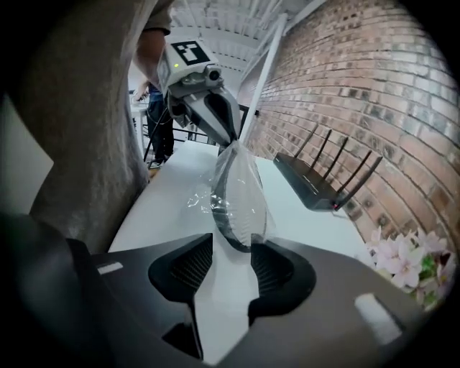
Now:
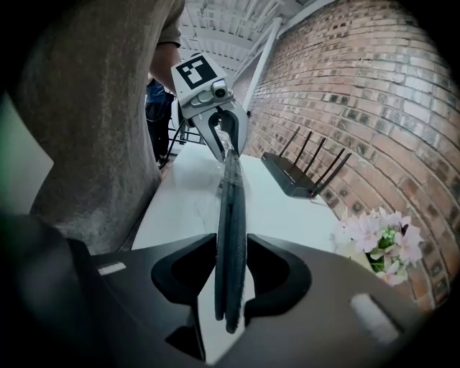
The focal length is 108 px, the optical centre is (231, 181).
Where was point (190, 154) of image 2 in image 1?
[187, 155]
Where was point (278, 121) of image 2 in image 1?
[290, 120]
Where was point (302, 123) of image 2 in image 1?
[318, 121]
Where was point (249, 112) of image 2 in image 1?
[257, 111]
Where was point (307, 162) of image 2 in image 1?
[326, 165]
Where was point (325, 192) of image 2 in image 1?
[347, 203]
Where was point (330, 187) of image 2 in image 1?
[353, 197]
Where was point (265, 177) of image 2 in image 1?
[280, 184]
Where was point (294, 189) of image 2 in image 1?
[317, 201]
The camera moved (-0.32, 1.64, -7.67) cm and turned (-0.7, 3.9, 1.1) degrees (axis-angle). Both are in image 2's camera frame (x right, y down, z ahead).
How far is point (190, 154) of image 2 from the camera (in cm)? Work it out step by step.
Same point in image 1: (187, 155)
Lens distortion: small
With the camera's turn undone = (187, 155) rotated by (0.7, -3.9, -1.1) degrees = (177, 154)
Parallax in x = 177 - 190 = -13 px
Pixels from centre = 177 - 231 = -54 px
Depth = (focal length * move right - pixels from centre * move ahead) / parallax = (108 * (-0.32) - (-54) * (-7.67)) / (-13) = (-34.56 - 414.18) / (-13) = -448.74 / (-13) = 34.5 cm
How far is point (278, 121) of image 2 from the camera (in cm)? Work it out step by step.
Same point in image 1: (290, 120)
Lens distortion: too large to triangulate
Depth by eye ~ 82.1 cm
